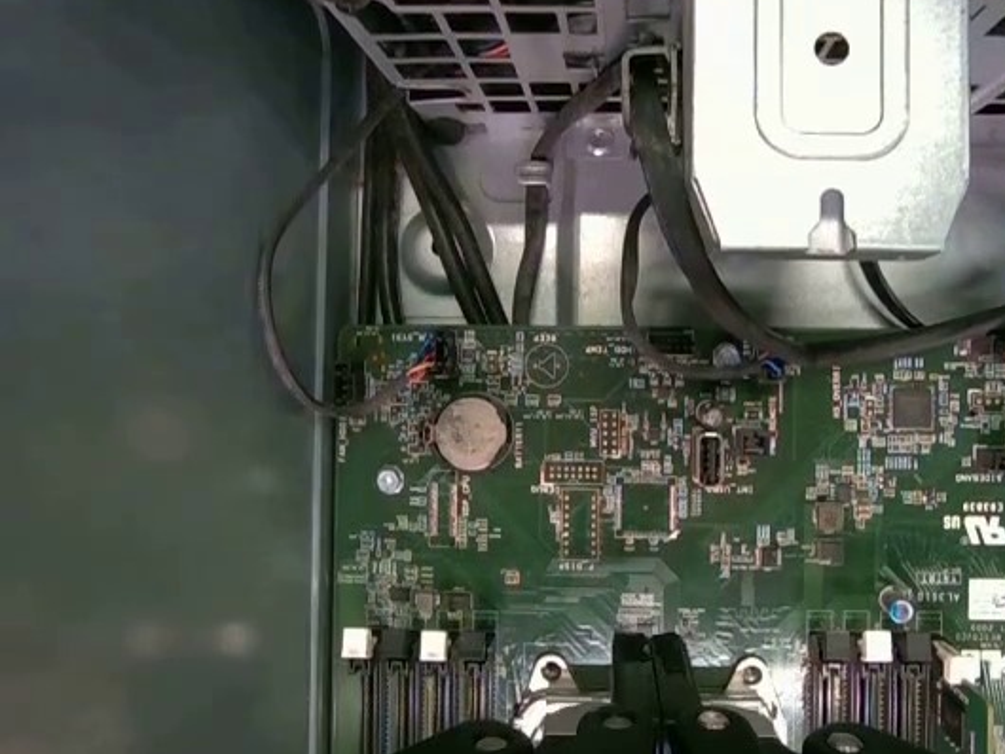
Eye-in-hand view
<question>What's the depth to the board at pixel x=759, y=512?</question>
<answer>20.9 centimetres</answer>
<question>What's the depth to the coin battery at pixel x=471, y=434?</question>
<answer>20.6 centimetres</answer>
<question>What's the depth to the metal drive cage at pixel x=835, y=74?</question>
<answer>12.9 centimetres</answer>
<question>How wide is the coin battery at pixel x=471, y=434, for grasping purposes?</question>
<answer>2.2 centimetres</answer>
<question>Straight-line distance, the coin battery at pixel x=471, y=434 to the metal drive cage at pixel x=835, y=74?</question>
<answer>13.0 centimetres</answer>
